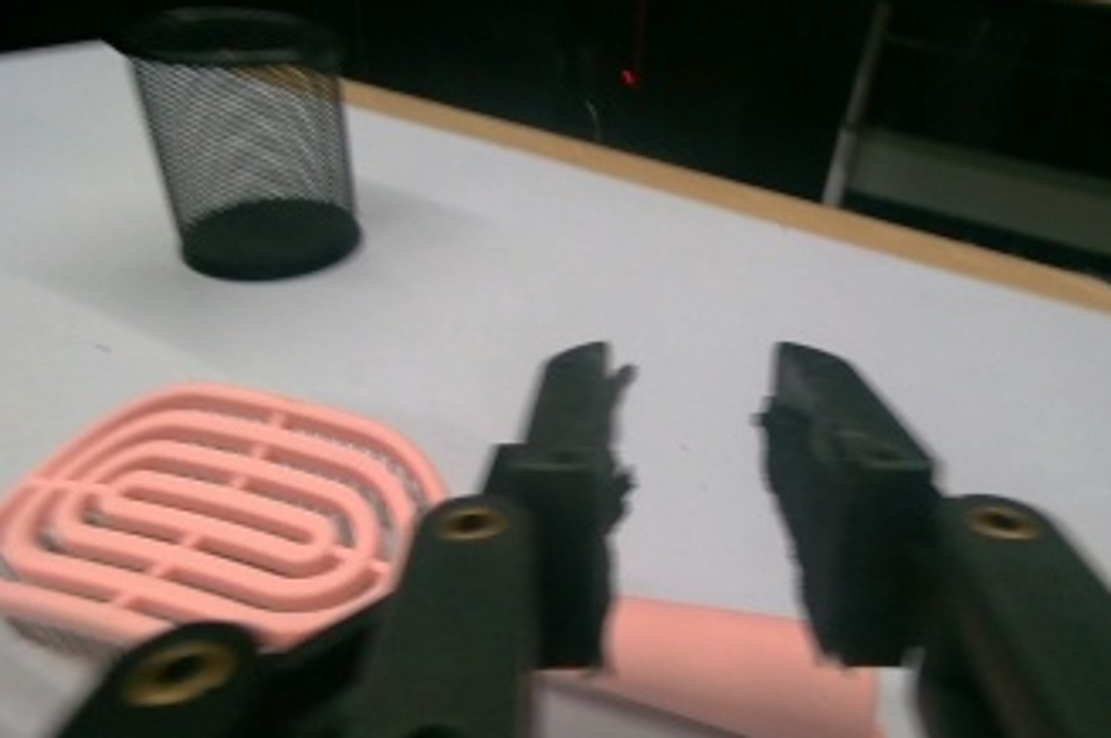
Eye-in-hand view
- Which side of the image has the pink hairbrush @ column 232, row 499 in it, right or left?
- Left.
- Suppose a lens blur is added that grows stronger with distance from the camera. Which of the cup @ column 232, row 66 or the pink hairbrush @ column 232, row 499 would be less blurred?
- The pink hairbrush.
